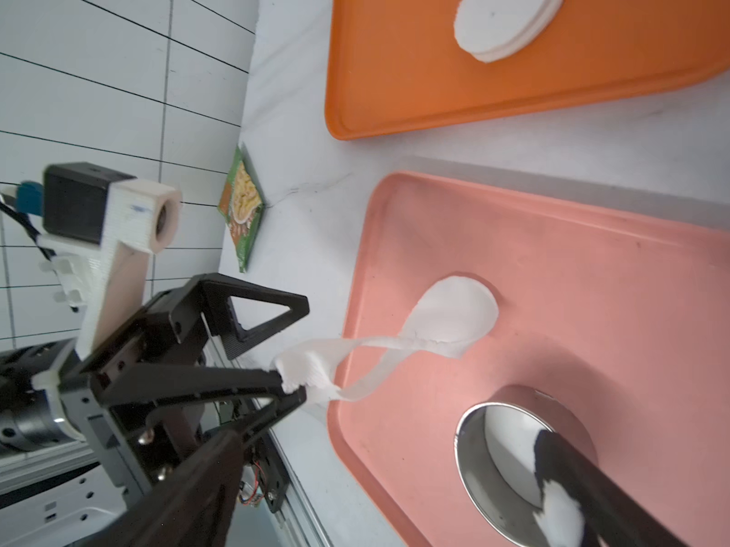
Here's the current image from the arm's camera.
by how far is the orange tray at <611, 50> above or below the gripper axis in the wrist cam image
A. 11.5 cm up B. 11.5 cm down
A.

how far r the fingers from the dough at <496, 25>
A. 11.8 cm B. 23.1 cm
B.

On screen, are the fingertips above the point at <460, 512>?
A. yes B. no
A.

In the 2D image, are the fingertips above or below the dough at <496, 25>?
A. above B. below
B.

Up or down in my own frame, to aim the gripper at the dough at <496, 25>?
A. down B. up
B.

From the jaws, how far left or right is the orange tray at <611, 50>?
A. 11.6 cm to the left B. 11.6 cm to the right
B.

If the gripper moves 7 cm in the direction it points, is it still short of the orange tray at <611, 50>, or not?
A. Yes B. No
A.

